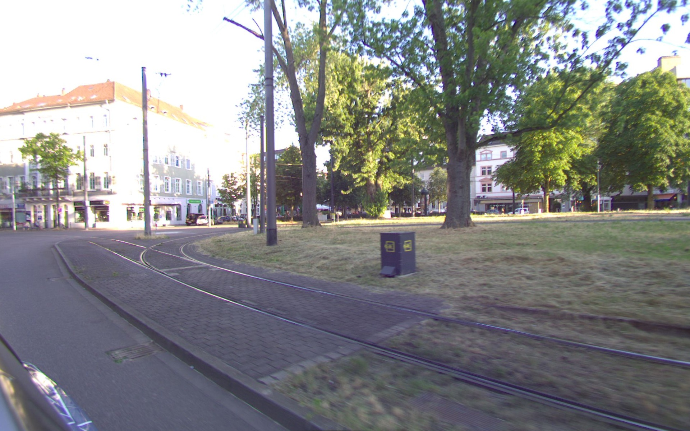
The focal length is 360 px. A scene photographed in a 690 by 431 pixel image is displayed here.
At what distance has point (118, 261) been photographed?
40.6 ft

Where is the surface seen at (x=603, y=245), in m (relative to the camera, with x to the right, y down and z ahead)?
(6.62, 0.77, 8.99)

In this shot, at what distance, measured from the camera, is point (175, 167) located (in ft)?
200

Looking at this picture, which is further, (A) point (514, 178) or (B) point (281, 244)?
(A) point (514, 178)

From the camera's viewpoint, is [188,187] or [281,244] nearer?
[281,244]

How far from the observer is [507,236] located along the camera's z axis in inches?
453

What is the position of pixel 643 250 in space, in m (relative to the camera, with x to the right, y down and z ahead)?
(6.77, 0.78, 7.98)

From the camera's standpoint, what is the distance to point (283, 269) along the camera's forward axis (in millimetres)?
9337

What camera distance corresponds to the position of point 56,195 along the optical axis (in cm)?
4626

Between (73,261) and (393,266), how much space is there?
11364 mm

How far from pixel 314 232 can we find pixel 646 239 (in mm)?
11565

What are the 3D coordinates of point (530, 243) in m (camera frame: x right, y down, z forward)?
(5.19, 0.78, 9.76)

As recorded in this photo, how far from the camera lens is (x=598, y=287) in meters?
5.43

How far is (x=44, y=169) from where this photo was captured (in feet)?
145

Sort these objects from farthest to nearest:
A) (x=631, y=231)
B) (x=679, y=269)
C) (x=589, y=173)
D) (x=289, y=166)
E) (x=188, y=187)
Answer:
(x=188, y=187), (x=289, y=166), (x=589, y=173), (x=631, y=231), (x=679, y=269)

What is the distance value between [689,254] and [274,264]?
9284mm

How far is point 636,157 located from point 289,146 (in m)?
42.0

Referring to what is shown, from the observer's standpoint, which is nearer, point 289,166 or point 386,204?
point 386,204

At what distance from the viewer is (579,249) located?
334 inches

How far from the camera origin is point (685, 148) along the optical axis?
3521 cm

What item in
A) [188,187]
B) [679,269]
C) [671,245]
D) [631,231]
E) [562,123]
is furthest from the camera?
[188,187]

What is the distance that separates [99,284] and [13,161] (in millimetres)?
63357

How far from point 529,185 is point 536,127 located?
29.0m
